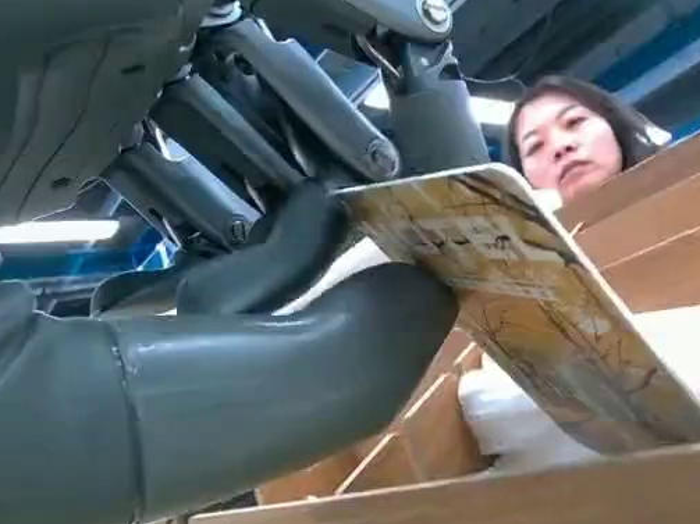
Question: Of the spot at pixel <590, 166> and the spot at pixel <590, 205>, which one is farther from the camera?
Answer: The spot at pixel <590, 166>.

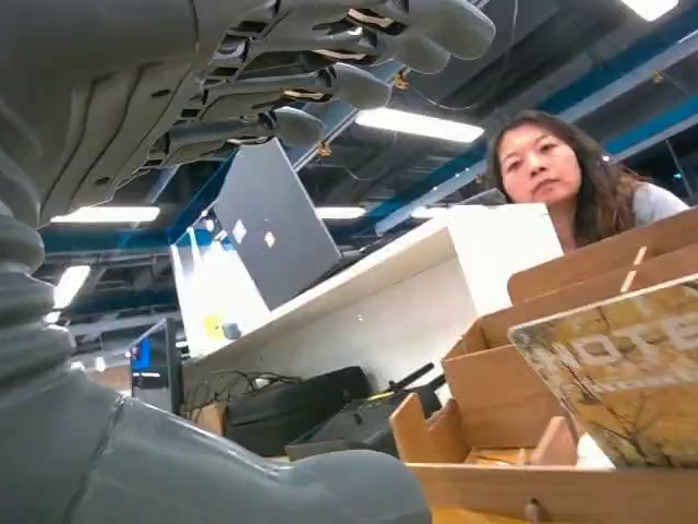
Question: Of the spot at pixel <224, 417> and the spot at pixel <498, 336>, which one is farther from the camera?
Answer: The spot at pixel <224, 417>.

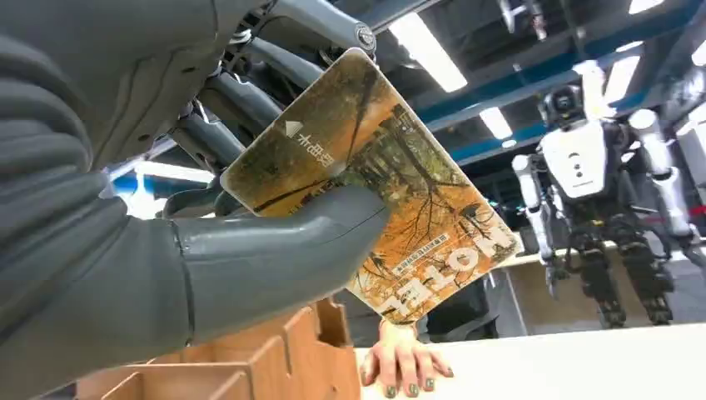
Question: Of the spot at pixel <628, 126> and the spot at pixel <502, 350>, which one is farther from the camera?
Answer: The spot at pixel <628, 126>.

